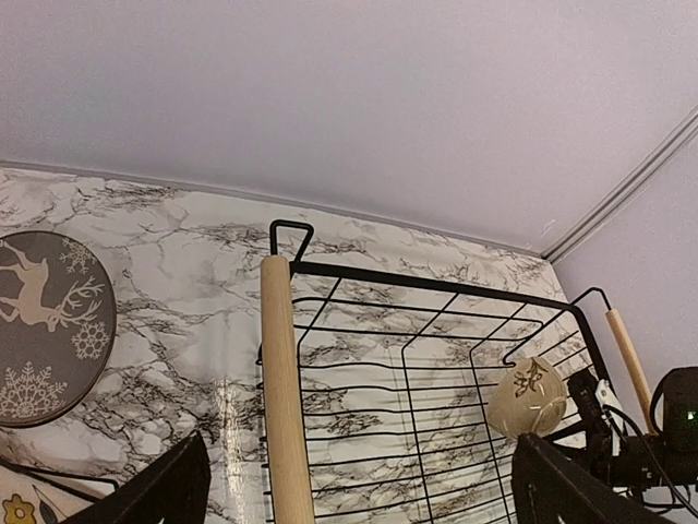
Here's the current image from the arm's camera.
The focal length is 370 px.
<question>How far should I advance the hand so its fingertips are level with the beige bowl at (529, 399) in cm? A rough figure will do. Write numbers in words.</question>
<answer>twenty-three centimetres</answer>
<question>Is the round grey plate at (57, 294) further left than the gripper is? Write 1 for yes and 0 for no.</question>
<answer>1</answer>
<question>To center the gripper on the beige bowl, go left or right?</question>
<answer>right</answer>
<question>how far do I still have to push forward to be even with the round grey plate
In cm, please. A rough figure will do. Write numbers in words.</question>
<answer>twenty centimetres</answer>
